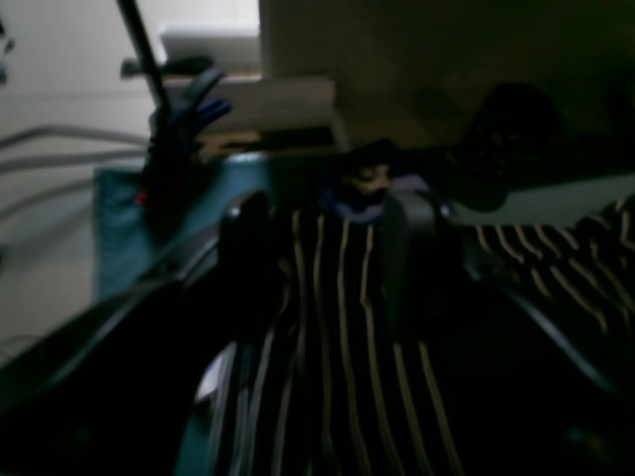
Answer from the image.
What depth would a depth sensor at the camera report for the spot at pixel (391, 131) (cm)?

approx. 48.1 centimetres

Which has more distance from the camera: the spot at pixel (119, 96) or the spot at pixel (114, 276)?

the spot at pixel (119, 96)

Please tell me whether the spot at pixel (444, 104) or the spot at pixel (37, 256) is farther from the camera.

the spot at pixel (444, 104)

